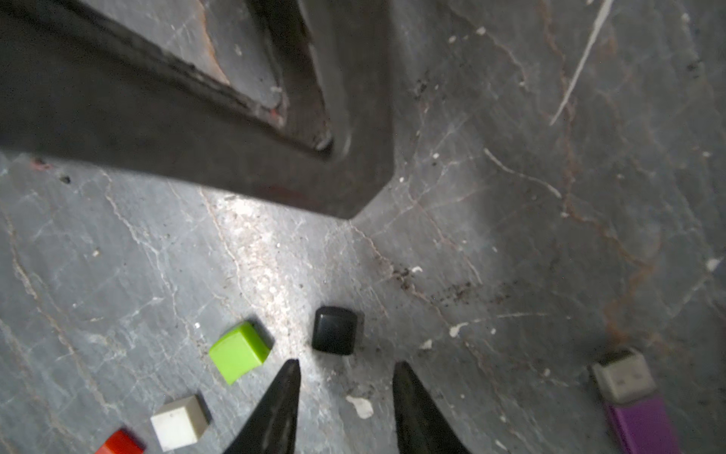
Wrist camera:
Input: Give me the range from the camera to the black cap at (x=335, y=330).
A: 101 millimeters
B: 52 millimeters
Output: A
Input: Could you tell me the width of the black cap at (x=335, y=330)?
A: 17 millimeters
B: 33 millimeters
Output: A
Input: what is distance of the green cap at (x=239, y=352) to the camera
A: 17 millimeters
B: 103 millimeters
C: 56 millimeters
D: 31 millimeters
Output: B
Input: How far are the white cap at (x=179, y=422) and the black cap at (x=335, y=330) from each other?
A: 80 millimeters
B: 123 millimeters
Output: A
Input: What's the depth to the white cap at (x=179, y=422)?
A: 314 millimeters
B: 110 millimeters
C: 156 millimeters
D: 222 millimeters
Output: B
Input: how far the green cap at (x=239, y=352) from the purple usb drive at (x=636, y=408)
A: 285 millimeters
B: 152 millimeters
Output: B
